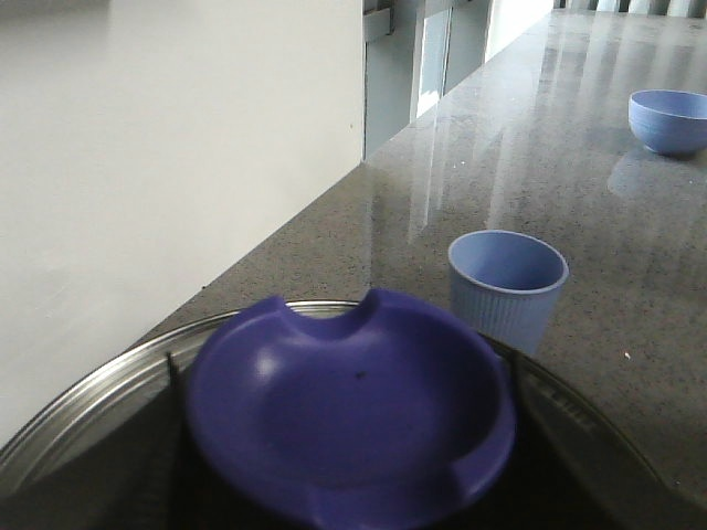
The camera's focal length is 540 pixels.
the point at (570, 232) behind the point at (452, 413) (depth): 54.2 centimetres.
estimated depth of the point at (90, 364): 42.0 centimetres.
more distant: the point at (96, 330) or the point at (334, 142): The point at (334, 142).
the point at (306, 195) distance from viewpoint: 68.1 centimetres.
estimated 3D distance, the point at (452, 413) to the point at (334, 142): 64.6 centimetres.
distance camera to the point at (151, 354): 18.0 centimetres.
